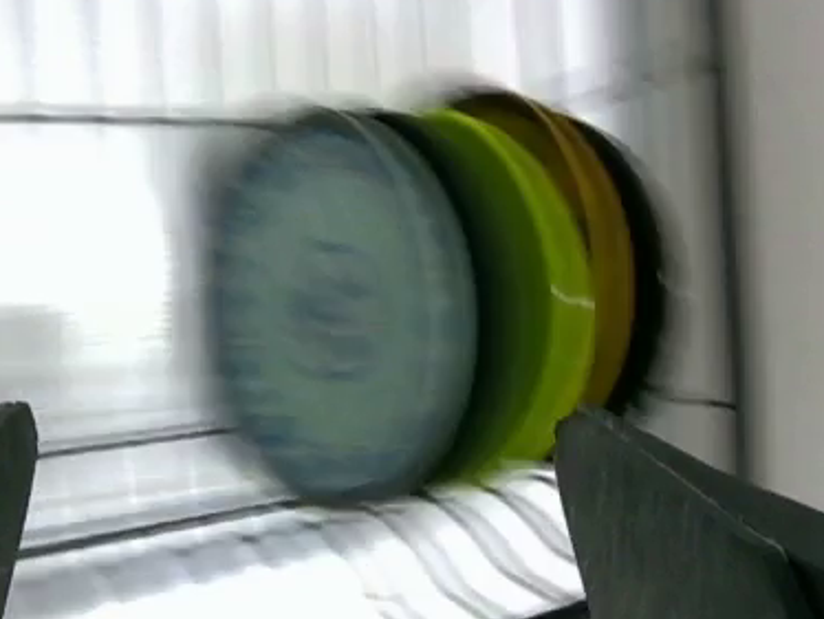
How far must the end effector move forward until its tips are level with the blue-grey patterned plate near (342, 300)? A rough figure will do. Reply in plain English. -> Projected onto the approach axis, the distance from the fingertips to the blue-grey patterned plate near (342, 300) comes to 12cm.
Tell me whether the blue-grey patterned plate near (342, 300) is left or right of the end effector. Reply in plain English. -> The blue-grey patterned plate near (342, 300) is positioned to the gripper's right.
